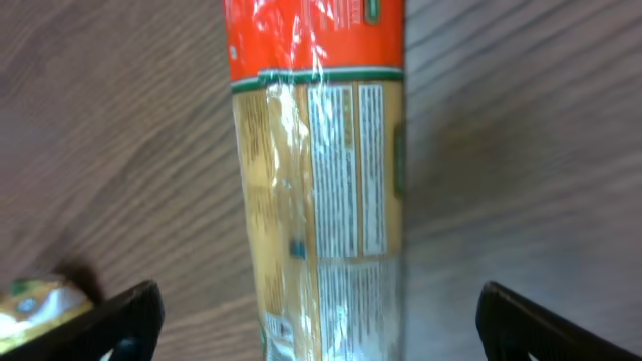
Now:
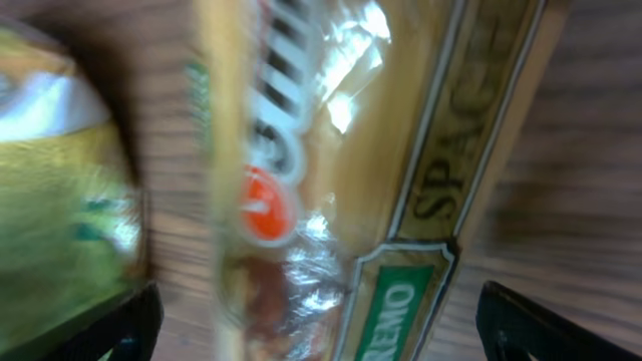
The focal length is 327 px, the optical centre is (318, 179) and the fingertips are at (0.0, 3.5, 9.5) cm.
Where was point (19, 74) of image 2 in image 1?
[41, 296]
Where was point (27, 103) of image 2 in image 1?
[45, 306]
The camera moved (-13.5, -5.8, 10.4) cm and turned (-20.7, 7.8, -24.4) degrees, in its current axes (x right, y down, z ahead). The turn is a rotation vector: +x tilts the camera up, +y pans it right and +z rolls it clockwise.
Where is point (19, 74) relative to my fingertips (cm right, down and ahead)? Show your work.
In image 1: (41, 296)
Lens distortion: too large to triangulate
Depth ~ 10.5 cm
Right of the camera = (x - centre x) * depth / focal length = (19 - 318) * 10.5 / 327 = -9.6 cm
Down from the camera = (y - centre y) * depth / focal length = (74 - 179) * 10.5 / 327 = -3.4 cm
Offset = (right, down, depth) - fingertips = (-9.6, -3.4, 10.5) - (0.0, 3.5, 9.5) = (-9.6, -6.9, 1.0) cm
Is that point where the fingertips would close? no
